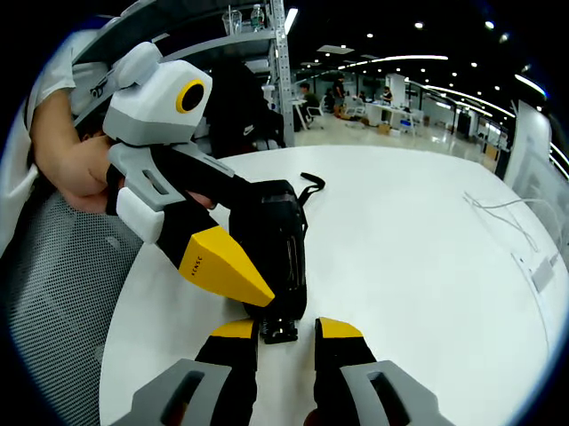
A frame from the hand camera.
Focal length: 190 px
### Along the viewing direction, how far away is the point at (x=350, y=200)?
Looking through the camera, the point at (x=350, y=200) is about 265 millimetres away.

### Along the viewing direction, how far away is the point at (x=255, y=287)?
Looking through the camera, the point at (x=255, y=287) is about 87 millimetres away.

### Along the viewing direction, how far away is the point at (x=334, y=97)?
Looking through the camera, the point at (x=334, y=97) is about 4456 millimetres away.

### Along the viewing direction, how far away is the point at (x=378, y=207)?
Looking through the camera, the point at (x=378, y=207) is about 247 millimetres away.

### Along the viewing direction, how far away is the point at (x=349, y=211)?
Looking through the camera, the point at (x=349, y=211) is about 244 millimetres away.

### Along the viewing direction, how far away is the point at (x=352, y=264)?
Looking through the camera, the point at (x=352, y=264) is about 179 millimetres away.

